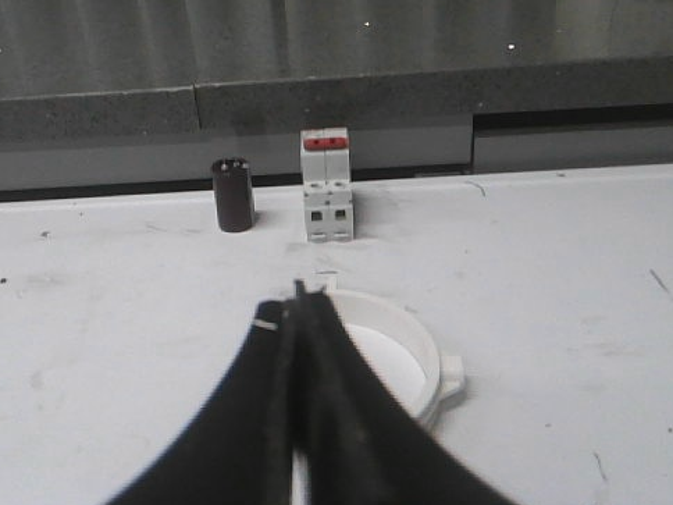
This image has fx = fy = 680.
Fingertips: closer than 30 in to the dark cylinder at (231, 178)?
yes
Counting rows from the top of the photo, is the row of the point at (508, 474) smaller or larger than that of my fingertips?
The row number is larger for the point at (508, 474).
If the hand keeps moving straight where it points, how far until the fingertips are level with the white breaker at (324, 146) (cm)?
36.8 cm.
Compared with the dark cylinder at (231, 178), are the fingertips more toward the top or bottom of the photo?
The fingertips are closer to the bottom edge than the dark cylinder at (231, 178).
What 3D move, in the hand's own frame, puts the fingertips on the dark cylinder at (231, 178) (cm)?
Measured from the fingertips in gripper coordinates, the dark cylinder at (231, 178) lies 4.6 cm to the left, 12.0 cm down and 37.5 cm forward.
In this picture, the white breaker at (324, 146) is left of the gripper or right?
Easy: right.
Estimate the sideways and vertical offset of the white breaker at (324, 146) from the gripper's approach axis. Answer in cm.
Shift 2.3 cm to the right and 9.2 cm down.
